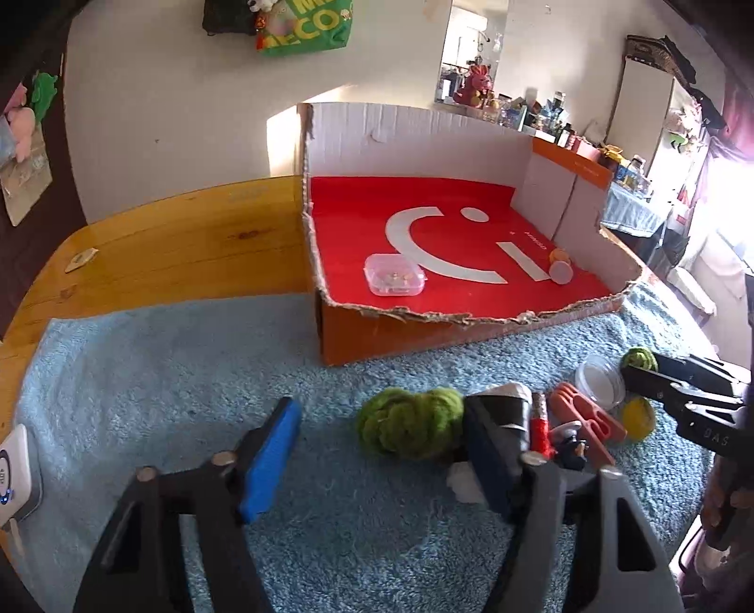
In this image, is the small plastic case narrower than 5.7 cm? Answer yes or no. Yes
i need the depth for the yarn ball
A rough figure will do. The camera is separated from the yarn ball by 11 cm.
How far is the small plastic case from where the picture was taken? A rough figure will do. The scene depth at the small plastic case is 17 cm.
